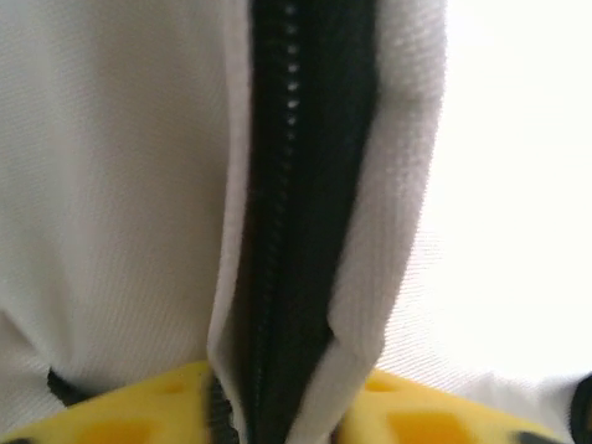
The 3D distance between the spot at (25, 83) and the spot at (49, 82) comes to 0.6 centimetres.
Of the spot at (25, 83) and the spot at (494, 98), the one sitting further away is the spot at (494, 98).
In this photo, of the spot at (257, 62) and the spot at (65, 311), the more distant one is the spot at (65, 311).
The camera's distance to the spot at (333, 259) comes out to 6.6 centimetres.
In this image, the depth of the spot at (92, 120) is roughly 8.9 centimetres.
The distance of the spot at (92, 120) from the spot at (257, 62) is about 4.6 centimetres.
